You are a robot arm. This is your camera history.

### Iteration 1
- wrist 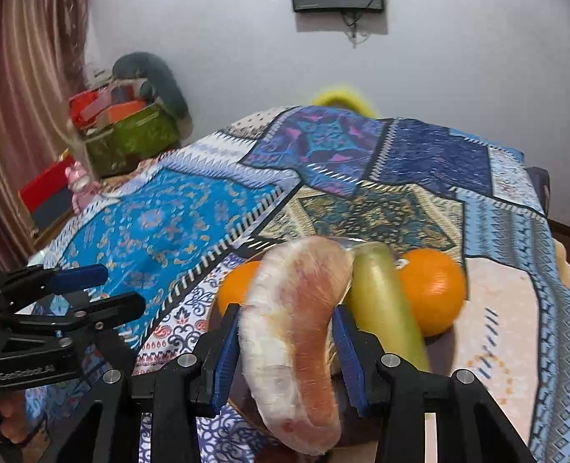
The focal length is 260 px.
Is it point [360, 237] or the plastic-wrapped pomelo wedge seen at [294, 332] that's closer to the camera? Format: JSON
{"value": "plastic-wrapped pomelo wedge seen at [294, 332]"}

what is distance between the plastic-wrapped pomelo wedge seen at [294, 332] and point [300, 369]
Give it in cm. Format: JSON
{"value_cm": 1.6}

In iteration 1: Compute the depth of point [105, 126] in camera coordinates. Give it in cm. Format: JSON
{"value_cm": 105.9}


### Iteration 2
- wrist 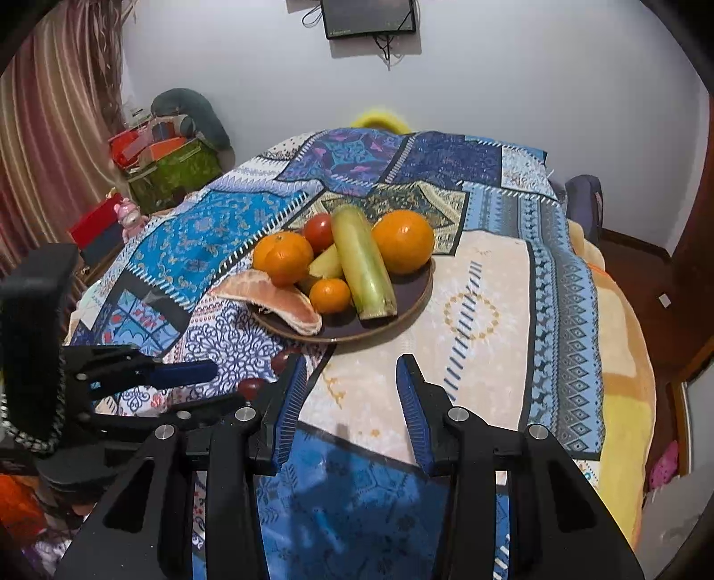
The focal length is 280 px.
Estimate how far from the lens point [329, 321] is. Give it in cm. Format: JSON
{"value_cm": 24.1}

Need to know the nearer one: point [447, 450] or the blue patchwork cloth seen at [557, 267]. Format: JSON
{"value": "point [447, 450]"}

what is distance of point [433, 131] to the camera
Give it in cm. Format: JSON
{"value_cm": 54.8}

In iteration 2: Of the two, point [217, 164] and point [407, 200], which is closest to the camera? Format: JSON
{"value": "point [407, 200]"}

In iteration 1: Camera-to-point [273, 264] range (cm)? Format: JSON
{"value_cm": 11.7}

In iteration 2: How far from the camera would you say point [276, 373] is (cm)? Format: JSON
{"value_cm": 21.9}

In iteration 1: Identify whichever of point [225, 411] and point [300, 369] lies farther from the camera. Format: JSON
{"value": "point [225, 411]"}

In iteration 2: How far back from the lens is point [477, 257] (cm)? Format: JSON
{"value_cm": 28.6}

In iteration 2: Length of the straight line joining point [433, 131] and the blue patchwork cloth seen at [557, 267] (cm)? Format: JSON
{"value_cm": 46.7}

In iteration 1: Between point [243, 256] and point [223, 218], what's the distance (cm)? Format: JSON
{"value_cm": 7.8}

